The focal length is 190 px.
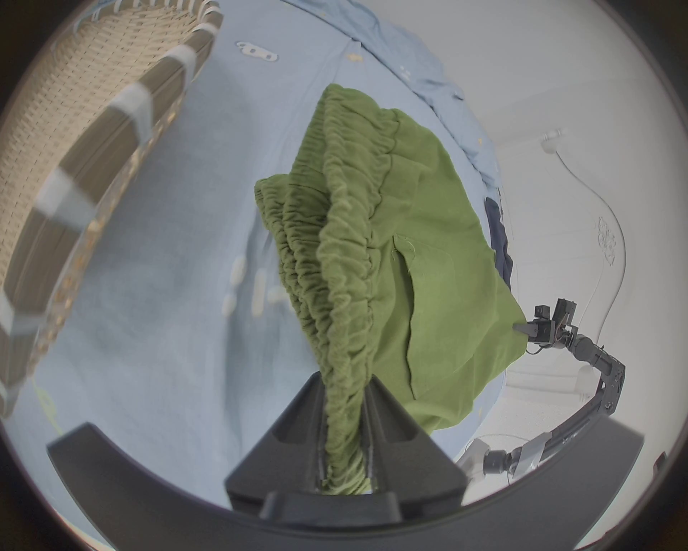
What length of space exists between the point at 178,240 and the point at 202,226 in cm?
1.6

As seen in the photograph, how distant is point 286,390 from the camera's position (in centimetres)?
11.0

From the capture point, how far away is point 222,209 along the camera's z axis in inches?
3.71

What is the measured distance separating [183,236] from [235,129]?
8.5 centimetres

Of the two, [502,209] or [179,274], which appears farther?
[502,209]

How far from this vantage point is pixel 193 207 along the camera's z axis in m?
0.084

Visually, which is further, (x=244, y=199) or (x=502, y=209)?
(x=502, y=209)

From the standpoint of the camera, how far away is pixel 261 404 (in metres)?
0.099

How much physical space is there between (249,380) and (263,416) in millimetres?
29

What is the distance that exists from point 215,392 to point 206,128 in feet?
0.551

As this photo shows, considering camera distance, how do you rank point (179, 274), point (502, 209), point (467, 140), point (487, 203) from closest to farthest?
1. point (179, 274)
2. point (467, 140)
3. point (487, 203)
4. point (502, 209)

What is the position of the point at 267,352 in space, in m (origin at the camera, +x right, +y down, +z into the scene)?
(-0.048, 0.048, 0.106)

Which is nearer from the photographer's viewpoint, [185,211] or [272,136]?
[185,211]

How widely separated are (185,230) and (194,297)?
37 millimetres

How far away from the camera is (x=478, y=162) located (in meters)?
0.508

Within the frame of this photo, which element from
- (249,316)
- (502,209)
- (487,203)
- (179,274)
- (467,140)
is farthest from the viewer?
(502,209)

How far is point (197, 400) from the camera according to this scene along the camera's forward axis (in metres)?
0.076

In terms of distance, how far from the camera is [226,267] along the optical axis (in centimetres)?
9.4

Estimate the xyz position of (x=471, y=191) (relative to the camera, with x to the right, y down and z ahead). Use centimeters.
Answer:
(35.8, -23.8, 43.1)

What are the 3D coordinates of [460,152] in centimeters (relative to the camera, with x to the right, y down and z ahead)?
(35.7, -37.7, 44.4)

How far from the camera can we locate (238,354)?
3.73 inches

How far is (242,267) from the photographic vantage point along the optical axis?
10.0 cm

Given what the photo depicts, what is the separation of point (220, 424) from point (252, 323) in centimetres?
6.9
